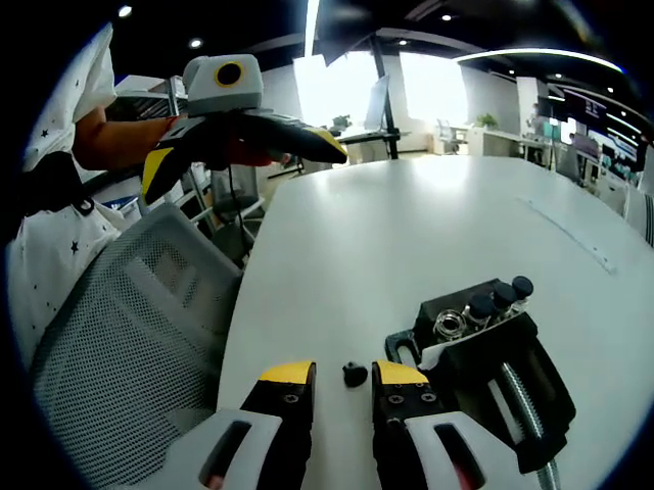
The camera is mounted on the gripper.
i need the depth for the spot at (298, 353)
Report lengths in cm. 17.8 cm
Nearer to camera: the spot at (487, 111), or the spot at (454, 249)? the spot at (454, 249)
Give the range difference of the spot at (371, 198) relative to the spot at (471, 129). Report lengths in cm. -238.8 cm
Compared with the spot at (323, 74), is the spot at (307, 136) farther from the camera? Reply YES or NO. NO
